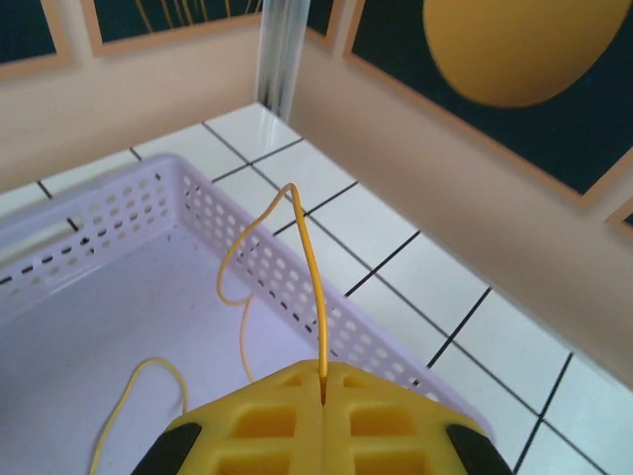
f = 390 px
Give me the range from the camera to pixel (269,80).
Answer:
56 cm.
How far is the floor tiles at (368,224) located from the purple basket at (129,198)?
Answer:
25 cm.
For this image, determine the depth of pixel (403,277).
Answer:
42 cm.
